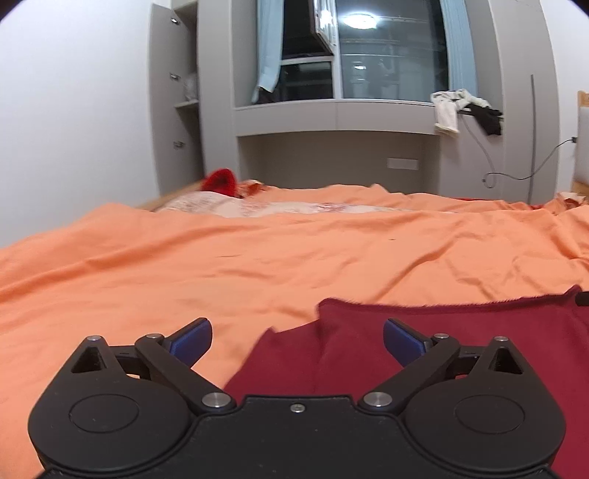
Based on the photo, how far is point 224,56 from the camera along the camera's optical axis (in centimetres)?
146.2

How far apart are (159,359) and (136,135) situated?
6.103ft

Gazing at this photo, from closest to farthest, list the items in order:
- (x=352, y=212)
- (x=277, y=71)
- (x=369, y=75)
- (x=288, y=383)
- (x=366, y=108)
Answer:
(x=288, y=383)
(x=352, y=212)
(x=366, y=108)
(x=277, y=71)
(x=369, y=75)

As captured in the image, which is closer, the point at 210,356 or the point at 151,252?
the point at 210,356

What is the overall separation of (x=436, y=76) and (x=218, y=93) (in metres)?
1.89

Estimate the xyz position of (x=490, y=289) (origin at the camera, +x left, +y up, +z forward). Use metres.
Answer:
(-0.266, -0.048, 0.315)

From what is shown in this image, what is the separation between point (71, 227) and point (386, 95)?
8.085 ft

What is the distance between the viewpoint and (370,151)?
6.734 ft

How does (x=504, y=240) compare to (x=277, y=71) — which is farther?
(x=277, y=71)

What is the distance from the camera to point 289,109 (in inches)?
62.02

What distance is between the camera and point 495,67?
1179mm

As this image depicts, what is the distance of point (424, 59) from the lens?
6.064ft

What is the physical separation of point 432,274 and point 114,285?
466 mm

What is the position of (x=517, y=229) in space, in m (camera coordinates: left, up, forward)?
(-0.488, 0.056, 0.473)

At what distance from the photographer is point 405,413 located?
0.177ft

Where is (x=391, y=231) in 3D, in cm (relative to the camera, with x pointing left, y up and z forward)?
(-17.7, 4.6, 51.4)

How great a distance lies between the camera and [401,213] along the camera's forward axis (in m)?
0.55

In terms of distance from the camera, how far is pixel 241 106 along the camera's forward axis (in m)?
1.69

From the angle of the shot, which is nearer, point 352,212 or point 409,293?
point 409,293

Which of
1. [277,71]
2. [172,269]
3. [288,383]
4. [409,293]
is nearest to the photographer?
[288,383]

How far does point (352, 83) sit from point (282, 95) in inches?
24.86

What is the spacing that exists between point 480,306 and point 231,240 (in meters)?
0.40

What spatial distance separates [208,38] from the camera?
1.41m
